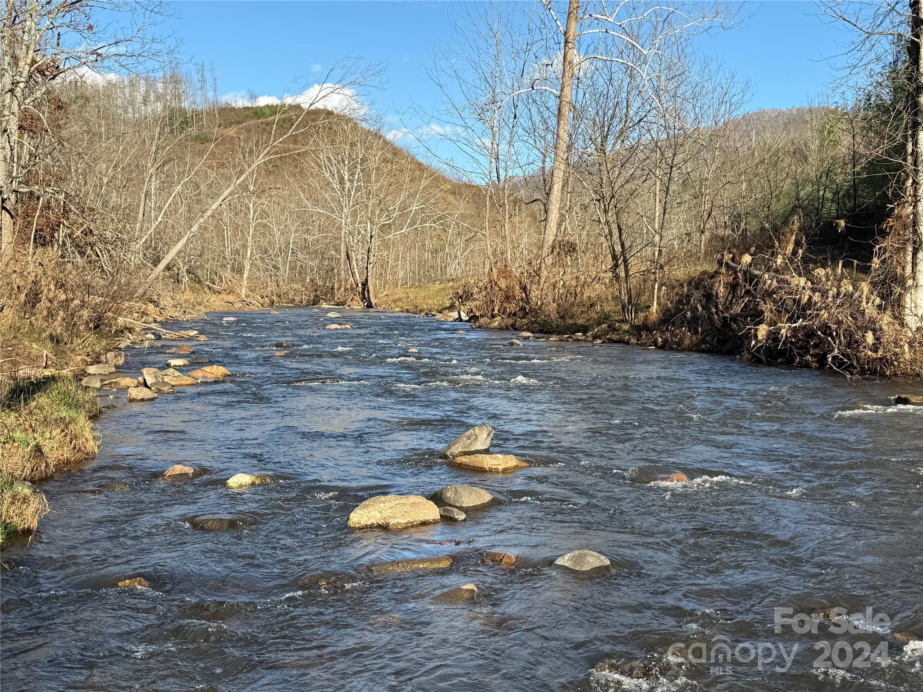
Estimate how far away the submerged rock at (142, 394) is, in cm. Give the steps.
Edge pixels: (127, 397), (157, 395)
Actual span ≈ 39.5 cm
Span in pixels = √((157 - 127)² + (397 - 395)²) = 30 px
Focal length ≈ 760 px
Depth = focal length · actual span / span in pixels = 760 · 39.5 / 30 = 1000.7 cm
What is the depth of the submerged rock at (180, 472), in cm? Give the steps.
Edge pixels: (163, 473), (198, 471)
Actual span ≈ 29.3 cm
Span in pixels = √((198 - 163)² + (473 - 471)²) = 35 px
Depth = focal length · actual span / span in pixels = 760 · 29.3 / 35 = 636.2 cm
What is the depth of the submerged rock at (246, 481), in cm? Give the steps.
Edge pixels: (225, 484), (273, 479)
Actual span ≈ 40.0 cm
Span in pixels = √((273 - 225)² + (484 - 479)²) = 48 px
Depth = focal length · actual span / span in pixels = 760 · 40.0 / 48 = 633.3 cm
